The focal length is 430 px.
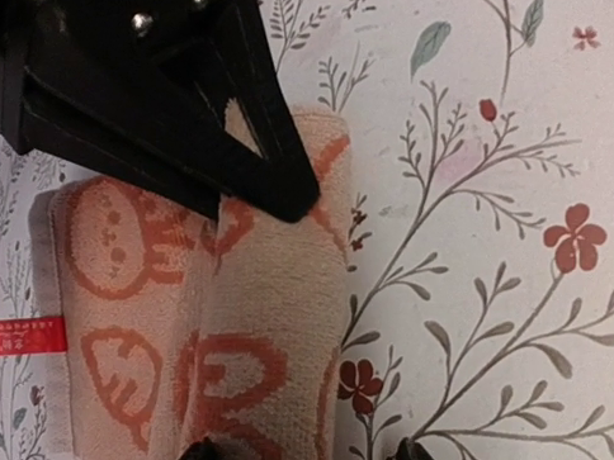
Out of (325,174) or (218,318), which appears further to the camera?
(325,174)

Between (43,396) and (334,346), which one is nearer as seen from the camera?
(334,346)

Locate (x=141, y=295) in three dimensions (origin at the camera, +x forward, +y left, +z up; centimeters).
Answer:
(15.1, 6.1, -2.4)

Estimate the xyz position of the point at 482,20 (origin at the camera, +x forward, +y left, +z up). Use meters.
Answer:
(0.132, -0.062, 0.074)

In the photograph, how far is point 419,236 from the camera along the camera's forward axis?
0.123 meters

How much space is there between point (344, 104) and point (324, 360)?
0.298ft

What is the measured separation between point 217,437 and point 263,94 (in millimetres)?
87

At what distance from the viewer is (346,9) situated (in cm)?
16.3

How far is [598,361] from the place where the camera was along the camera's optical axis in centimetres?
9.0

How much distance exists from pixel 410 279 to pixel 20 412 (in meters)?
0.229

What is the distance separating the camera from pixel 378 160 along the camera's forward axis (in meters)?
0.136

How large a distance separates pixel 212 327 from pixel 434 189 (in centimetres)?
7.5

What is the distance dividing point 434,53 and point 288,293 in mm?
98

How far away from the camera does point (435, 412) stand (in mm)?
106

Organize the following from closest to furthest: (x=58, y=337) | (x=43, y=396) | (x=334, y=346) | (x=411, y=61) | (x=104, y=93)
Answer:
(x=104, y=93), (x=334, y=346), (x=411, y=61), (x=58, y=337), (x=43, y=396)

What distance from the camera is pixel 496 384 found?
3.96 inches

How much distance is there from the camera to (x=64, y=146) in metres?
0.104

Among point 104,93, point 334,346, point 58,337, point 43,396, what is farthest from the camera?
point 43,396

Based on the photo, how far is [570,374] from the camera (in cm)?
9.2

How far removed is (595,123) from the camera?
0.106 metres

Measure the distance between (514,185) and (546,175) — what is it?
10 millimetres

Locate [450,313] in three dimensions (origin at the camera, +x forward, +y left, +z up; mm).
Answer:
(112, -39, -23)

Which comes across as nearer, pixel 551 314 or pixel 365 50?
pixel 551 314
